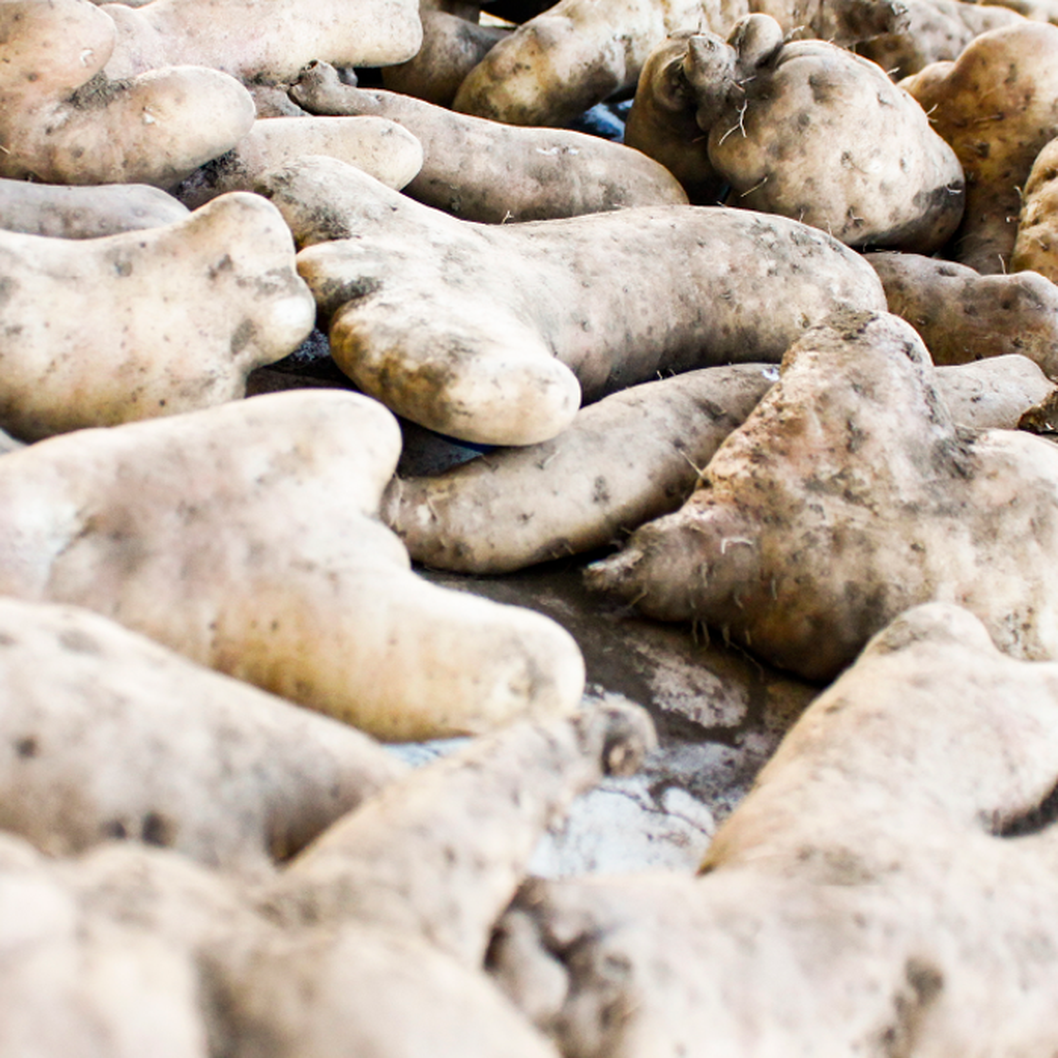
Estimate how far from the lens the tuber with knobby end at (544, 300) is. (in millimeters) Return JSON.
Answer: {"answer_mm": 505}
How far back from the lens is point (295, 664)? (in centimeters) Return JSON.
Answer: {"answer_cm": 35.4}
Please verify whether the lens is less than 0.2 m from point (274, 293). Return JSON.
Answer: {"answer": false}
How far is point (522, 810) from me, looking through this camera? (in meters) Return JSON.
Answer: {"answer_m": 0.308}
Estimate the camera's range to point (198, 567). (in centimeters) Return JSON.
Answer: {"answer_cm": 35.5}
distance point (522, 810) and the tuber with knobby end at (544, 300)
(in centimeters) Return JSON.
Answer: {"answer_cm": 23.5}
